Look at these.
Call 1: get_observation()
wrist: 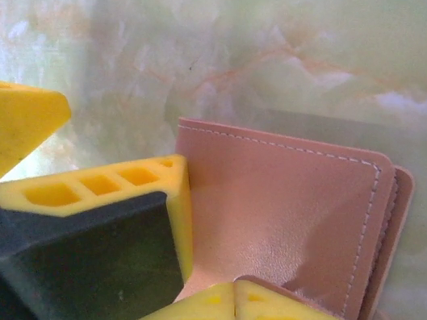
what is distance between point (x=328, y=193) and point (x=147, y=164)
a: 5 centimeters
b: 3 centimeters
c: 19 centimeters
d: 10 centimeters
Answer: a
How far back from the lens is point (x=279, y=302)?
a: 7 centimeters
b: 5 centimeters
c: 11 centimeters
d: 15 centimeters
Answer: a
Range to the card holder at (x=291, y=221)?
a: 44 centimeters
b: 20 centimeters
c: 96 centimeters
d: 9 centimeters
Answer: d
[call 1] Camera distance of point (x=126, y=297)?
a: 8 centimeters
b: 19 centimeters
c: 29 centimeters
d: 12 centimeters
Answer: a
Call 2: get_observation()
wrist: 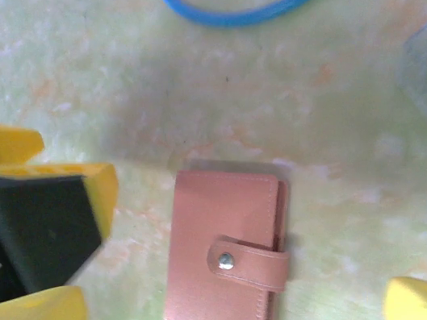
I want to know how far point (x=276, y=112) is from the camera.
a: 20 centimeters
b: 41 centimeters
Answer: a
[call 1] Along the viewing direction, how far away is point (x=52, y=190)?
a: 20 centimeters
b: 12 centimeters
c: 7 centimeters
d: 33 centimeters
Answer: c
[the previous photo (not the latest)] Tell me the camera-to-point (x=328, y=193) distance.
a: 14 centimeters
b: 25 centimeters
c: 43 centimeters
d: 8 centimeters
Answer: d
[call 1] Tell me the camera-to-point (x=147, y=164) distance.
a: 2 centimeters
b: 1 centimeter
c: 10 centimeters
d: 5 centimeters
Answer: c
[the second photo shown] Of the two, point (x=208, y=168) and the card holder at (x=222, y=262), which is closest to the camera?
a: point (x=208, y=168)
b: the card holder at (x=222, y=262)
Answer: b
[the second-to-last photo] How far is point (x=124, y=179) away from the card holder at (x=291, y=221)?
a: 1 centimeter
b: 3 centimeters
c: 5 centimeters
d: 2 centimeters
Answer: c
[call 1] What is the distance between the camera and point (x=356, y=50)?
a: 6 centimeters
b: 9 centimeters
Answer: b
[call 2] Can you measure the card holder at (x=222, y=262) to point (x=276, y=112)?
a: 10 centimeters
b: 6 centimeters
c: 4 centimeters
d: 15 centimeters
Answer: a
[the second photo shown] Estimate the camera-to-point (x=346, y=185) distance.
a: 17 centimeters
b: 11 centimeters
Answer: a
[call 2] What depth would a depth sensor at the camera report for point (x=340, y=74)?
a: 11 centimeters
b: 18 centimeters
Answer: b
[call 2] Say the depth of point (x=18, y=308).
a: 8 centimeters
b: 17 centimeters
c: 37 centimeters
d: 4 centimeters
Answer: a
